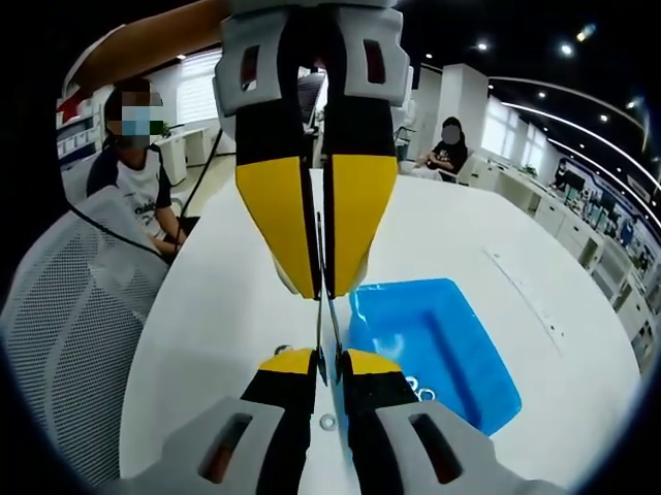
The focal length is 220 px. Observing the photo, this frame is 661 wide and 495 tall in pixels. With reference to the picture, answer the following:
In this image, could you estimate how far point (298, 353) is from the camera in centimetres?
9.5

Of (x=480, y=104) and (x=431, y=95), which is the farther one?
(x=431, y=95)

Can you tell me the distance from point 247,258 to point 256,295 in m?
0.075

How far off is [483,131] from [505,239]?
179.31 inches

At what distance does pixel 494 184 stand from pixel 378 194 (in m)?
3.271

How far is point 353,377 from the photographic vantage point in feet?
0.253

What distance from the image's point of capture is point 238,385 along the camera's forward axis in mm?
156

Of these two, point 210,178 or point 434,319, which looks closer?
point 434,319

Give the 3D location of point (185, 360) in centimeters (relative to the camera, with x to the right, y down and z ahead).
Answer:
(-14.6, 10.6, 16.1)

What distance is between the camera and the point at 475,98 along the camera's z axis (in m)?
2.729

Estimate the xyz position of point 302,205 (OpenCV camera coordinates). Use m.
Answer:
(-0.009, -0.015, 0.066)

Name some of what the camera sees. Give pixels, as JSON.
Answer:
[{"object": "tweezers", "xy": [337, 331]}]

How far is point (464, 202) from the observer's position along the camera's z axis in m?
0.607

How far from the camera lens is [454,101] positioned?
2.870 m

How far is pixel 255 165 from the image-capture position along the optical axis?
0.062 metres

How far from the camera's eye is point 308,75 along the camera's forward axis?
63.4cm

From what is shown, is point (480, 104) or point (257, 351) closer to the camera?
point (257, 351)
